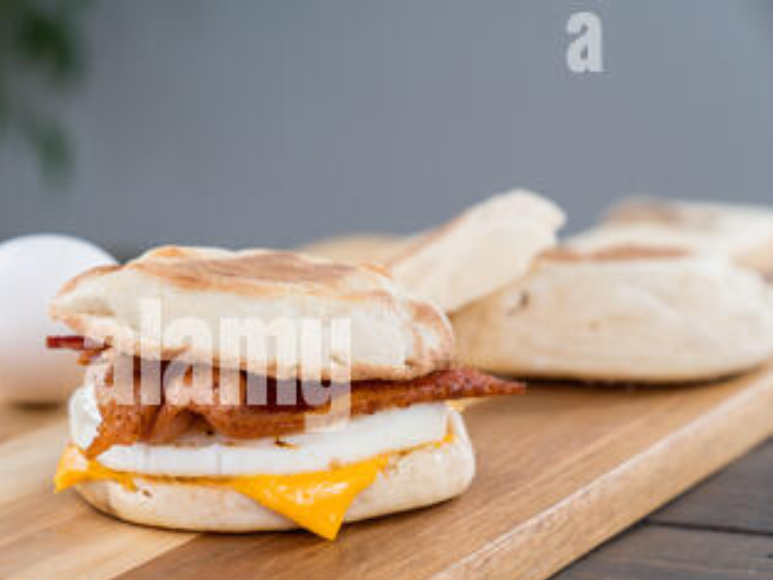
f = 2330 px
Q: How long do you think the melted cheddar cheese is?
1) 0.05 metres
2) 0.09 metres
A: 2
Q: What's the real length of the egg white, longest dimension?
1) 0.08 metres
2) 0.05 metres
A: 1
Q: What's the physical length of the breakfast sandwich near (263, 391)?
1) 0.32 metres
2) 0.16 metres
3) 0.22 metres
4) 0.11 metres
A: 4
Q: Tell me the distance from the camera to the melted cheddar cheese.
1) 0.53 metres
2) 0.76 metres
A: 1
